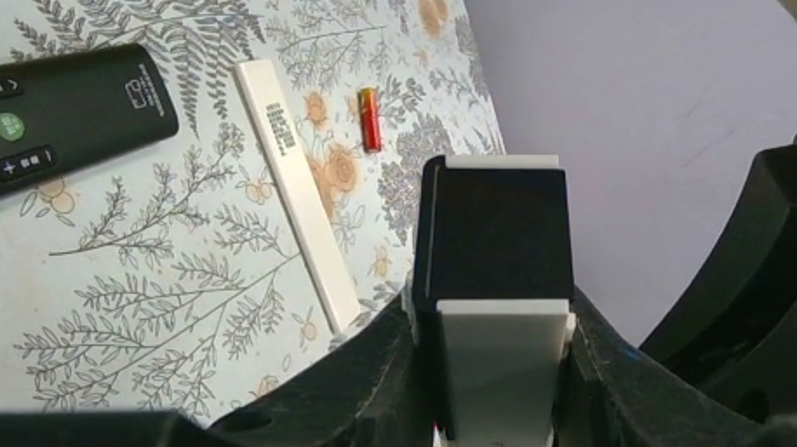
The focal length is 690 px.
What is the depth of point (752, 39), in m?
0.682
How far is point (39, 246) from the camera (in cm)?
22.7
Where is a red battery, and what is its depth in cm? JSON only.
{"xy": [368, 98], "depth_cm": 45.3}
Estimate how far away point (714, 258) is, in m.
0.181
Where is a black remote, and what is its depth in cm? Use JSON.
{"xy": [42, 119], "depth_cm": 22.2}
